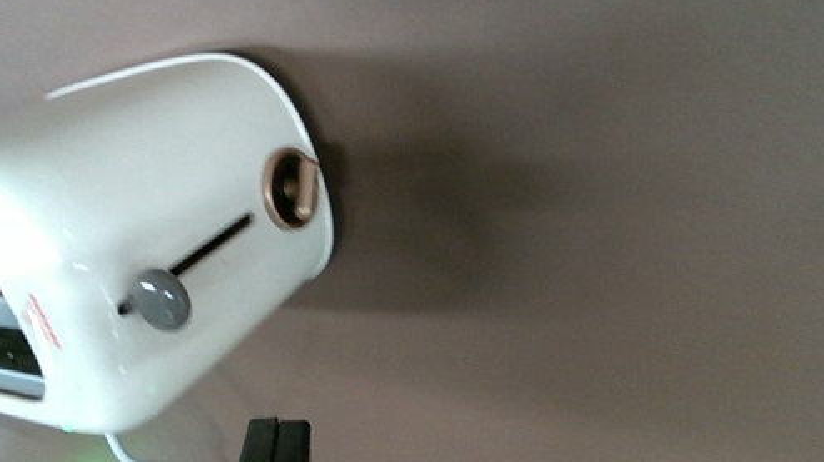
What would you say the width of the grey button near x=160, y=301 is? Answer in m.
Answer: Around 0.023 m across.
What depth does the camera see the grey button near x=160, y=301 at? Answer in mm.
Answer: Approximately 223 mm.
